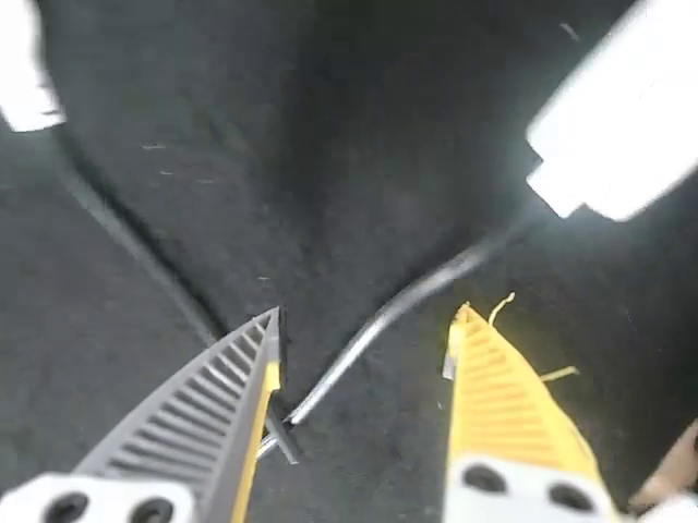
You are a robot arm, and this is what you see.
The surface at (392,415) sits 16.9 centimeters from the camera.
Looking through the camera, the surface at (311,405) is about 17.0 centimeters away.
The distance between the camera and the surface at (135,308) comes out to 16.2 centimeters.
Seen from the camera, the surface at (94,144) lies at a depth of 14.5 centimeters.
Measured from the camera, the surface at (313,359) is 16.4 centimeters away.
By my estimate, the surface at (293,328) is 16.1 centimeters from the camera.
